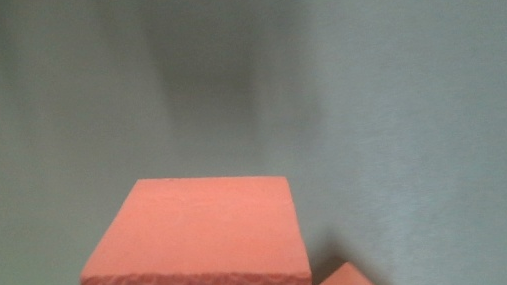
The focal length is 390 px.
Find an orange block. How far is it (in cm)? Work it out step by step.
Pixel: (195, 278)
Edge pixels: (81, 281), (310, 281)
Apparent size = 310 - 81 = 229 px
Real size ≈ 5.7 cm
Distance = focal length × real size / apparent size = 390 × 5.7 / 229 = 9.7 cm
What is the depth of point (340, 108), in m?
0.268
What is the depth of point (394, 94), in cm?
25.8
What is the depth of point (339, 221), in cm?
28.7
